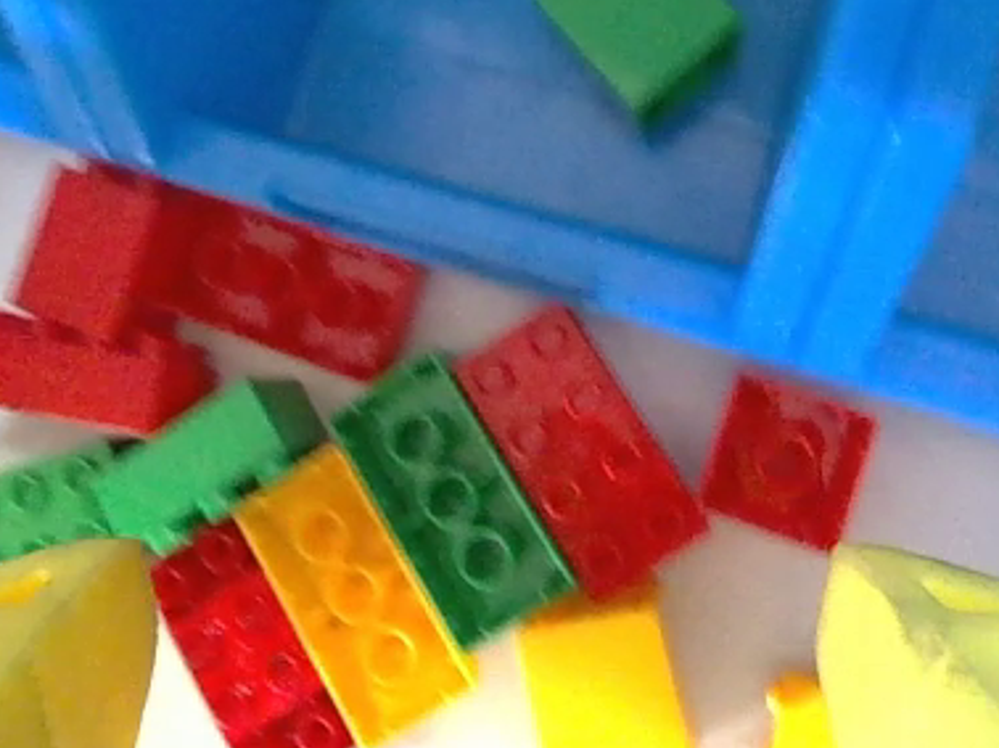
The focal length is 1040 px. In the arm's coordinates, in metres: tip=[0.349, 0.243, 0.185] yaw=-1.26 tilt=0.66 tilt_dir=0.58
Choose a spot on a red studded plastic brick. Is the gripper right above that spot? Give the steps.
Red studded plastic brick: at (603, 487)
Where the gripper would land: (614, 478)
Error right in the picture ≈ -0.003 m
Error up in the picture ≈ -0.002 m
Picture right, in the arm's axes = (cos(yaw), sin(yaw)) = (cos(-1.26), sin(-1.26)) = (0.306, -0.952)
Picture up, in the arm's axes = (-sin(yaw), cos(yaw)) = (0.952, 0.306)
Move = error right * picture right + error up * picture up = -0.003 * (0.306, -0.952) + (-0.002) * (0.952, 0.306) = (-0.003, 0.002) m
Goal = tip + move = (0.349, 0.243) + (-0.003, 0.002) = (0.346, 0.245) m
Length of the move = sqrt((-0.003)^2 + 0.002^2) = 0.004 m
Lined up (within 0.02 m)? 0.004 < 0.02, so yes
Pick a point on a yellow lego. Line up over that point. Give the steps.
Yellow lego: at (376, 638)
Where the gripper would land: (614, 478)
Error right in the picture ≈ -0.056 m
Error up in the picture ≈ -0.038 m
Picture right, in the arm's axes = (cos(yaw), sin(yaw)) = (cos(-1.26), sin(-1.26)) = (0.306, -0.952)
Picture up, in the arm's axes = (-sin(yaw), cos(yaw)) = (0.952, 0.306)
Move = error right * picture right + error up * picture up = -0.056 * (0.306, -0.952) + (-0.038) * (0.952, 0.306) = (-0.053, 0.042) m
Goal = tip + move = (0.349, 0.243) + (-0.053, 0.042) = (0.296, 0.285) m
Length of the move = sqrt((-0.053)^2 + 0.042^2) = 0.068 m
Already lined up (within 0.02 m)? 0.068 >= 0.02, so no
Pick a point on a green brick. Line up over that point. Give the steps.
Green brick: at (440, 485)
Where the gripper would land: (614, 478)
Error right in the picture ≈ -0.042 m
Error up in the picture ≈ -0.002 m
Picture right, in the arm's axes = (cos(yaw), sin(yaw)) = (cos(-1.26), sin(-1.26)) = (0.306, -0.952)
Picture up, in the arm's axes = (-sin(yaw), cos(yaw)) = (0.952, 0.306)
Move = error right * picture right + error up * picture up = -0.042 * (0.306, -0.952) + (-0.002) * (0.952, 0.306) = (-0.015, 0.039) m
Goal = tip + move = (0.349, 0.243) + (-0.015, 0.039) = (0.334, 0.282) m
Length of the move = sqrt((-0.015)^2 + 0.039^2) = 0.042 m
Already lined up (within 0.02 m)? 0.042 >= 0.02, so no
